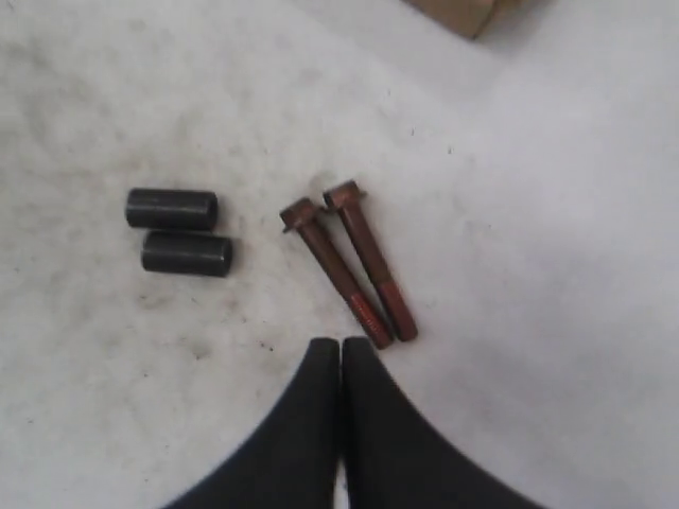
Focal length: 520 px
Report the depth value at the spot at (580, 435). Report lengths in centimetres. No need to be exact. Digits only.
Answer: 23
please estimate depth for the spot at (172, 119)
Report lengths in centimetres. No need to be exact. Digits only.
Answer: 23
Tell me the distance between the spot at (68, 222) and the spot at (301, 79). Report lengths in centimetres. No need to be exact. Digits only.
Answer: 12
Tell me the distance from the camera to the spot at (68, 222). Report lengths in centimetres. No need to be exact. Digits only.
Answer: 23
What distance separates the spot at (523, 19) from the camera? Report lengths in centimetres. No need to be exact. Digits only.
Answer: 24
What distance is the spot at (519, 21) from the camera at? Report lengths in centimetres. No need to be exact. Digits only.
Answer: 24
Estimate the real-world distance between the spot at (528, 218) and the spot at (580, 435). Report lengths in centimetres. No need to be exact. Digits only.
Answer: 10
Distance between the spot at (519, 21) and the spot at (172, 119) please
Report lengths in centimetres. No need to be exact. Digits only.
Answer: 16
